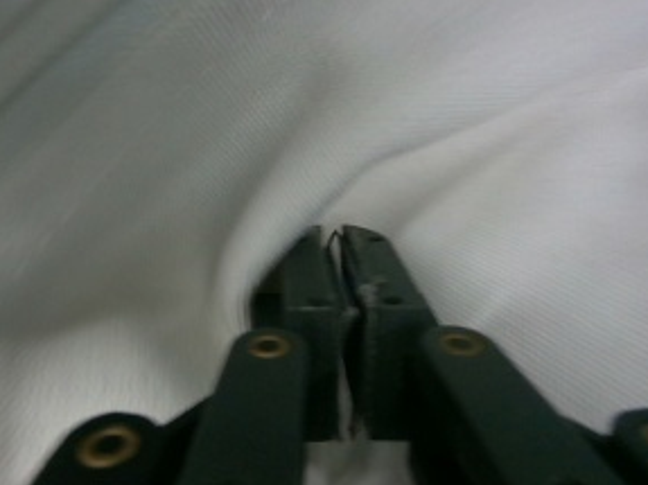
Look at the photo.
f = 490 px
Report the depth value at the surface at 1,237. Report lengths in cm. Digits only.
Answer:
12.6
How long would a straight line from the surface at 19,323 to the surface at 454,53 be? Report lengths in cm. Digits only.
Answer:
14.1
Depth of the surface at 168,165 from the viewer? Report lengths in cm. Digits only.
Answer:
13.3
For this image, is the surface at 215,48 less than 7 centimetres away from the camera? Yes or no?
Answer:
no
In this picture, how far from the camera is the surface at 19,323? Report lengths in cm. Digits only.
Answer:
12.6
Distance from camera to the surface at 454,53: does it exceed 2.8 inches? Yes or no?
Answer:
yes
